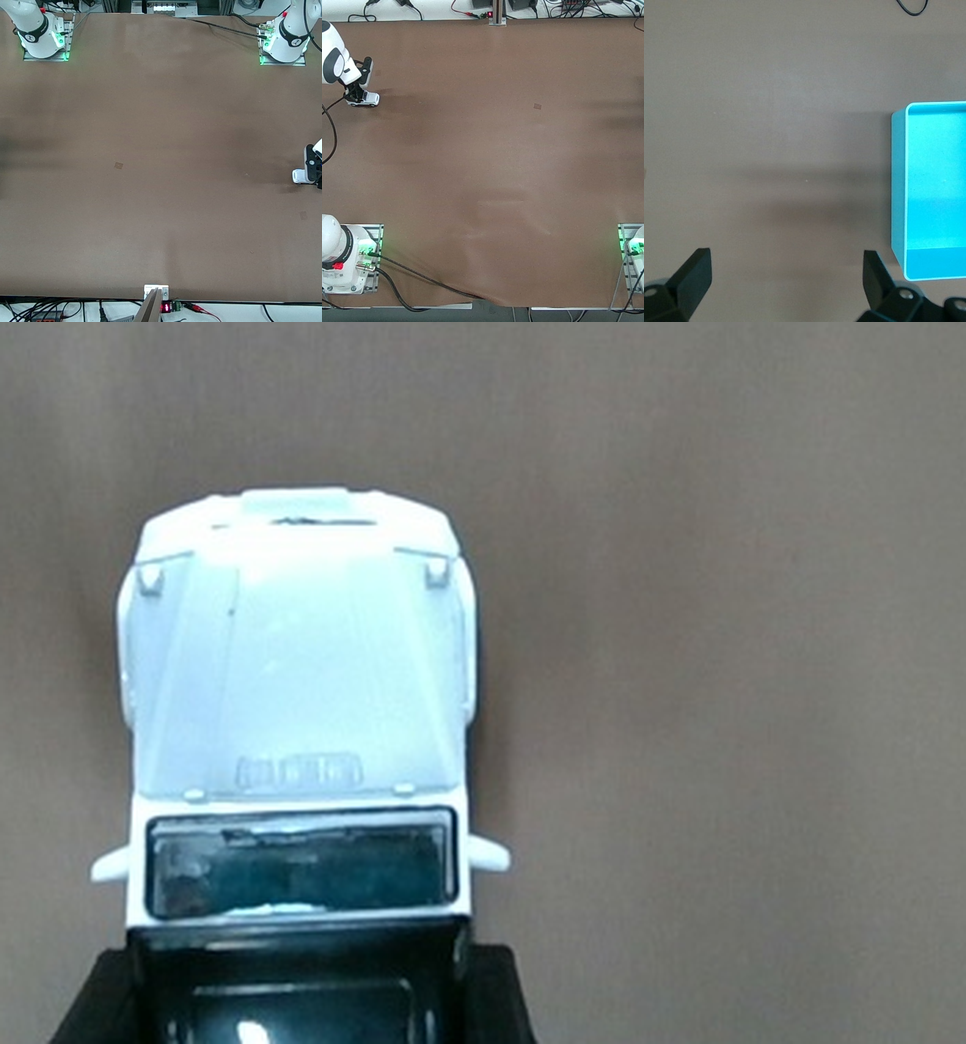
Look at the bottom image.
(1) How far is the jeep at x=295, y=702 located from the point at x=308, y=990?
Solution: Roughly 1.5 in
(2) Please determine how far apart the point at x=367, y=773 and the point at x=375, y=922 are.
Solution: Roughly 0.8 in
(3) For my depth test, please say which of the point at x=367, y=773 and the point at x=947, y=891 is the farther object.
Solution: The point at x=947, y=891
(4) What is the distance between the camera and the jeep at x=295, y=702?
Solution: Roughly 5.6 in
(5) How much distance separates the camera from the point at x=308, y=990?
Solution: Roughly 5.4 in
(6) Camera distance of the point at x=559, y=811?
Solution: Roughly 7.4 in
